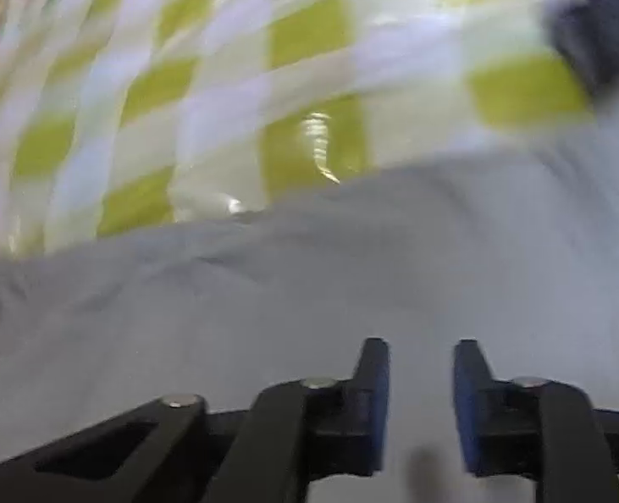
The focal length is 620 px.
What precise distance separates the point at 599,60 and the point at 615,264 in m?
0.110

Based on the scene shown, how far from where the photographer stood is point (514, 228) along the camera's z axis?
0.219 metres

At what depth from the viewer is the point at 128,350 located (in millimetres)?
285

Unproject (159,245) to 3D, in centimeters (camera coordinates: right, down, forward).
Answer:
(-7.7, -0.3, 31.9)

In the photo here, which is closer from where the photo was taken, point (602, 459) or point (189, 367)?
point (602, 459)

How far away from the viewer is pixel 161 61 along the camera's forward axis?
0.444 meters

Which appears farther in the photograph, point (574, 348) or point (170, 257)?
point (170, 257)

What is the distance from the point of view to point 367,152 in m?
0.300

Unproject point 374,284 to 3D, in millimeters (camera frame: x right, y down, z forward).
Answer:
(24, 12, 236)

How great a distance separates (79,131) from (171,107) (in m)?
0.097

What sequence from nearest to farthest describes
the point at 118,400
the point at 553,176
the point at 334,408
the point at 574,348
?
the point at 334,408, the point at 574,348, the point at 553,176, the point at 118,400

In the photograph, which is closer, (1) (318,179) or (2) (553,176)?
(2) (553,176)

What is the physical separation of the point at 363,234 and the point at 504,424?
0.556ft

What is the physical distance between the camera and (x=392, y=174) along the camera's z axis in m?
0.270

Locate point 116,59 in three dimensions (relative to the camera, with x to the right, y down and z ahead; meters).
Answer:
(-0.162, -0.152, 0.485)

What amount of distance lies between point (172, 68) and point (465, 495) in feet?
1.153

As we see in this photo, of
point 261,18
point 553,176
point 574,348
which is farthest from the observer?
point 261,18

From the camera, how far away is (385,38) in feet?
1.135

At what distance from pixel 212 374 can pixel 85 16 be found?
0.481 metres

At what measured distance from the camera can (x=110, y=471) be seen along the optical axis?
0.075m

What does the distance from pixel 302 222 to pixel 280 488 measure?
0.213 metres

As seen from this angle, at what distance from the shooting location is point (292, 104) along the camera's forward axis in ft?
1.113

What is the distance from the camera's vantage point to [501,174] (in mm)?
236
